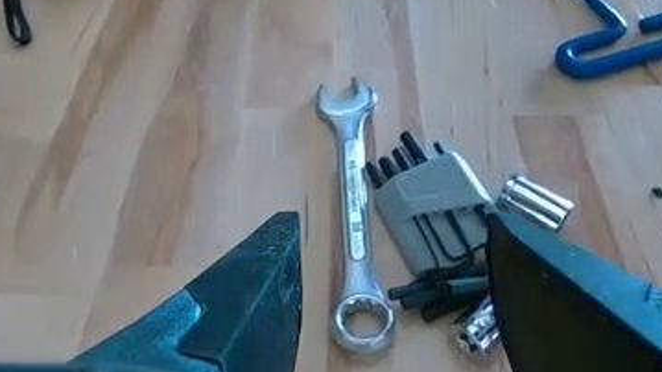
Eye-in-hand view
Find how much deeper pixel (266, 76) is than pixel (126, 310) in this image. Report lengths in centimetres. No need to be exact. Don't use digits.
eight centimetres

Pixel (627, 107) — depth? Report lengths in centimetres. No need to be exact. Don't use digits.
twenty-nine centimetres

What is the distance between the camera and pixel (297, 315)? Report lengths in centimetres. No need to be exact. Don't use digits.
ten centimetres

